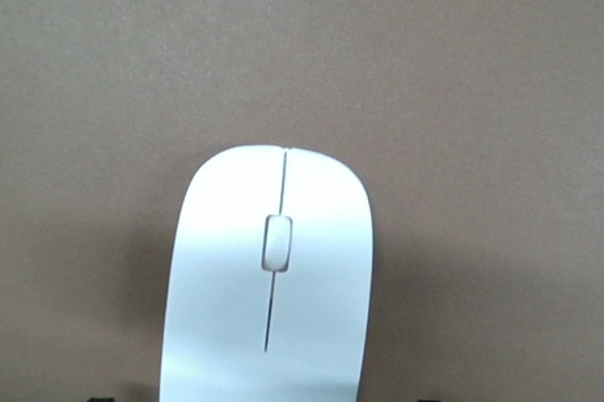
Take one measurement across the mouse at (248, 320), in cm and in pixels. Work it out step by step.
Physical size ~ 5.9 cm
Opposite edges: (165, 312), (366, 332)
Apparent size = sqrt((366 - 165)**2 + (332 - 312)**2) = 202 px
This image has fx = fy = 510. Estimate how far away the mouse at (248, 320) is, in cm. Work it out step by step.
Depth = focal length * physical size / apparent size = 510 * 5.9 / 202 = 14.9 cm
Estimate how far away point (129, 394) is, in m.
0.166
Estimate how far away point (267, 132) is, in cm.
15.9
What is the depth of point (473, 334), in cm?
17.3
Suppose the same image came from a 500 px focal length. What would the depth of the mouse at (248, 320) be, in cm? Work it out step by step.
Depth = focal length * physical size / apparent size = 500 * 5.9 / 202 = 14.6 cm
